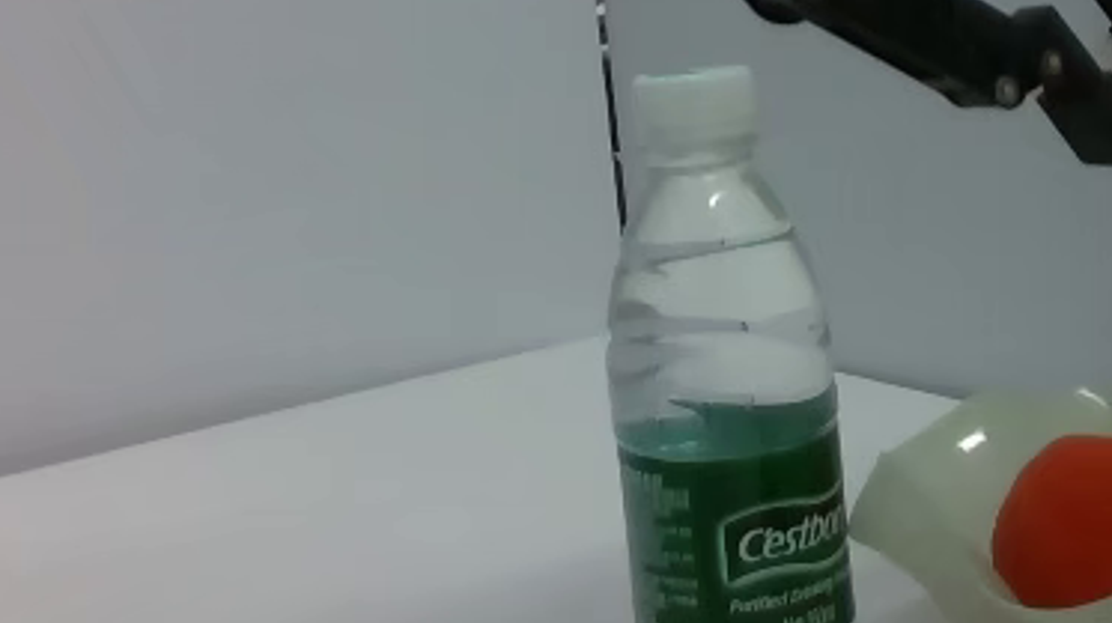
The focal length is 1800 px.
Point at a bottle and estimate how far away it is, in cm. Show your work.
Location: (719, 332)
Opposite edges: (614, 428), (836, 404)
Apparent span = √((836 − 614)² + (428 − 404)²) = 223 px
Real span ≈ 5.8 cm
Distance = focal length × real span ÷ apparent span = 1800 × 5.8 ÷ 223 = 46.8 cm
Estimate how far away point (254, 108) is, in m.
0.900
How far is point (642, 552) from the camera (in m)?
0.467
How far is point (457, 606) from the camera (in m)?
0.604
